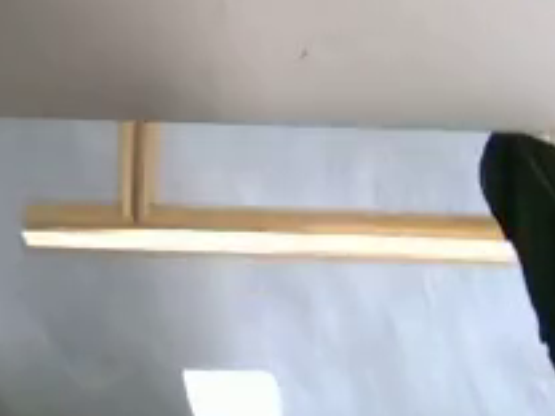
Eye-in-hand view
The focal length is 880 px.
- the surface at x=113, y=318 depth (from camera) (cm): 64
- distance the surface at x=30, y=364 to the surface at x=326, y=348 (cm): 22
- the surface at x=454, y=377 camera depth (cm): 69
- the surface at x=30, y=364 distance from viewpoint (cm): 64
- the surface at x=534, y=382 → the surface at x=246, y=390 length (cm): 21
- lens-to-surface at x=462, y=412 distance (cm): 70
